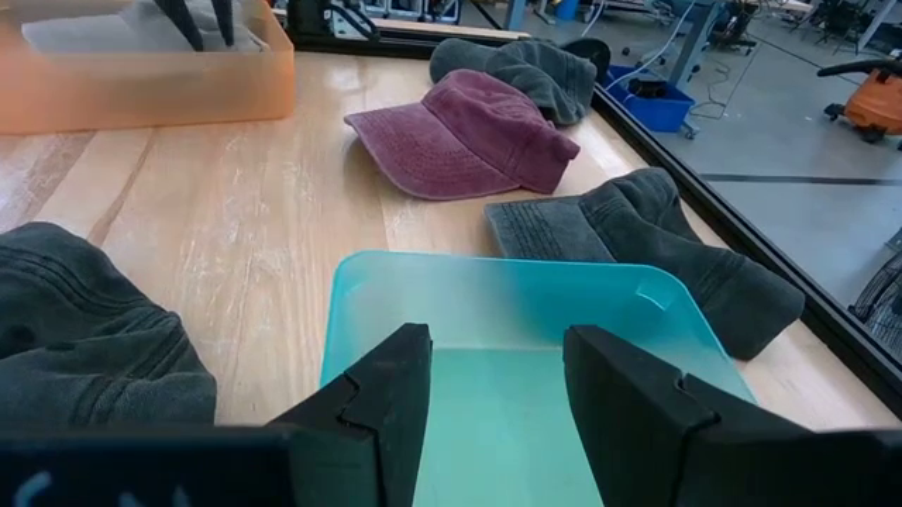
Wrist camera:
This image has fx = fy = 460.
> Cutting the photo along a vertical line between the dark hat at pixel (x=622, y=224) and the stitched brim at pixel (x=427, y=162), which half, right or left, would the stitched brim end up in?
Left.
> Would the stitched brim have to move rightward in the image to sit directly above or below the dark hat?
Yes.
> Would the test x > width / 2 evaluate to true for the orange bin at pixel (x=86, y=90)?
No.
